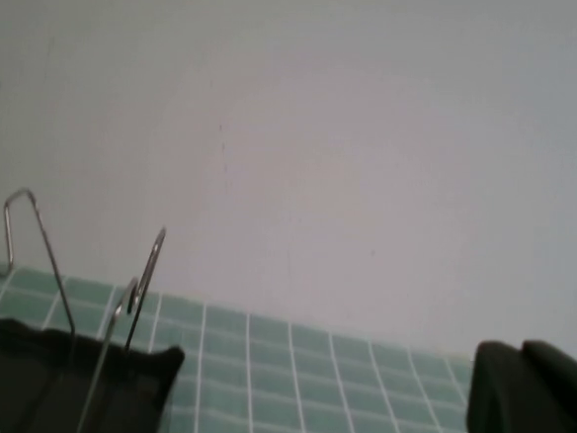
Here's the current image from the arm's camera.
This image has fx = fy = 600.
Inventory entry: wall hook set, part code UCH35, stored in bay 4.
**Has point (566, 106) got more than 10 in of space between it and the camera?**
yes

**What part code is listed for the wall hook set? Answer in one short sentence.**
The part code listed is UCH35.

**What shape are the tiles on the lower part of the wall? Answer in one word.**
Rectangular

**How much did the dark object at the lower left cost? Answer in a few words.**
Can't tell from the photo.

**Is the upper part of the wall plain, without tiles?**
Yes, the upper part of the wall is plain.

